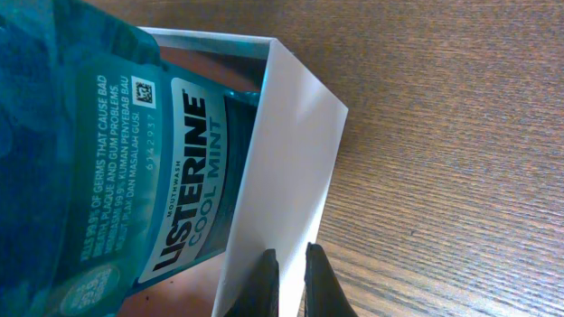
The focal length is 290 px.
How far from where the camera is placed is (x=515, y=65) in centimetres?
12.7

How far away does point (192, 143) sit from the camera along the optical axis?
3.39 inches

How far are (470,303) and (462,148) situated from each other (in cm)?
7.0

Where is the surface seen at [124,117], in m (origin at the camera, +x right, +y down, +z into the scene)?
(-0.035, -0.009, 0.065)

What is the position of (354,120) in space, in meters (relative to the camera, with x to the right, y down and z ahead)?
(0.038, -0.020, 0.154)

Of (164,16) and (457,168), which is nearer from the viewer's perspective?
(457,168)

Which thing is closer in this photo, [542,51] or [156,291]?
[542,51]

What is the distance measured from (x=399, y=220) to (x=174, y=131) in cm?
11.5

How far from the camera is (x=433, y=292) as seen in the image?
138 millimetres

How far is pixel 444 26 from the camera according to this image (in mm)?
138

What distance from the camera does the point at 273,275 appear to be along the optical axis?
0.260 feet

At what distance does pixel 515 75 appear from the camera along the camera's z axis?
127 millimetres

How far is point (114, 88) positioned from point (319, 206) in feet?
0.363

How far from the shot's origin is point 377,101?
0.149 m

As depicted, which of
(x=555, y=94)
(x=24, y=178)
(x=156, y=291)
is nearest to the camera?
(x=24, y=178)

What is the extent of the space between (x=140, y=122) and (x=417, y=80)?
4.99 inches

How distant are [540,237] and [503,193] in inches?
0.85

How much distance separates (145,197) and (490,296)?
0.148m

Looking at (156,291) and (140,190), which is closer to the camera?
(140,190)

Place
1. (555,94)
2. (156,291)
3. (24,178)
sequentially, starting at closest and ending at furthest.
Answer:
(24,178) → (555,94) → (156,291)

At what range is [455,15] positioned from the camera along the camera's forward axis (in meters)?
0.136

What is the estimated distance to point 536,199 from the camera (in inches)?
4.87

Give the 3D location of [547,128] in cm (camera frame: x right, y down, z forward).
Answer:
(11.2, -1.3, 12.3)
